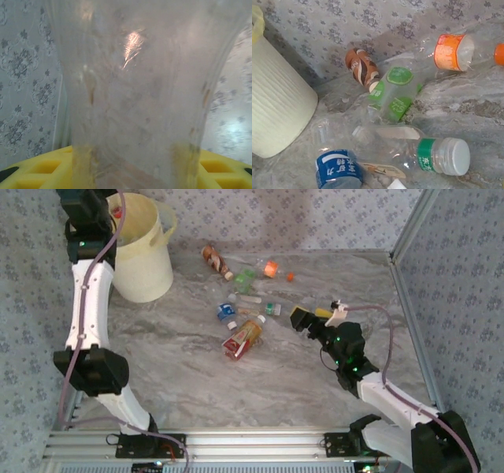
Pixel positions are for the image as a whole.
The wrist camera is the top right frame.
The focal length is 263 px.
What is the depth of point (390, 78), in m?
0.44
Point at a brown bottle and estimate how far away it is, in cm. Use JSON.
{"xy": [361, 67], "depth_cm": 55.6}
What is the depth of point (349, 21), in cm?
61.8
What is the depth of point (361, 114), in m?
0.44
